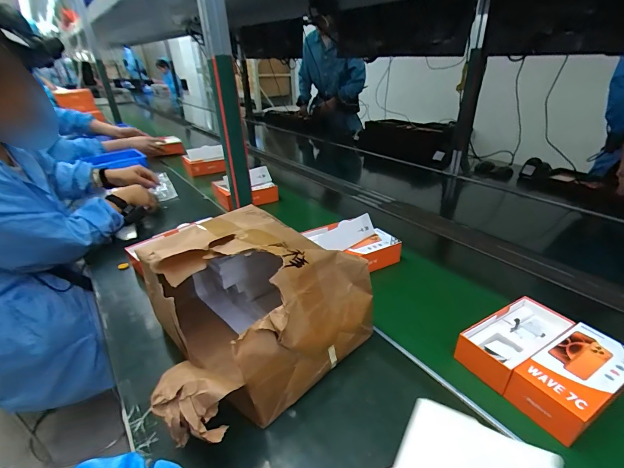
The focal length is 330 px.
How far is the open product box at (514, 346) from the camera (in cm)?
54.8
